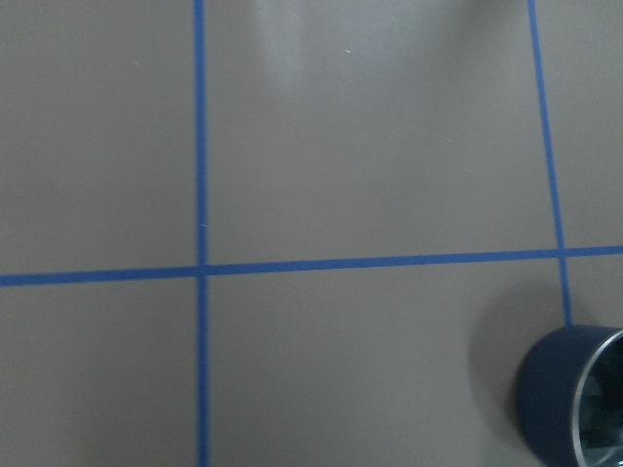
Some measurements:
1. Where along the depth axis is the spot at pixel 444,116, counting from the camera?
It's roughly 51.0 cm from the lens.
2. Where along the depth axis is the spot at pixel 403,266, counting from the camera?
It's roughly 47.8 cm from the lens.
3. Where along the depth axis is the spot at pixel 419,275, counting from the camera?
It's roughly 48.1 cm from the lens.
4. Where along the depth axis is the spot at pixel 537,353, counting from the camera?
It's roughly 49.0 cm from the lens.
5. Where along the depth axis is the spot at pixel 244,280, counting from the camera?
It's roughly 43.7 cm from the lens.
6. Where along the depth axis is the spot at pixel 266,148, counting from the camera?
It's roughly 45.7 cm from the lens.
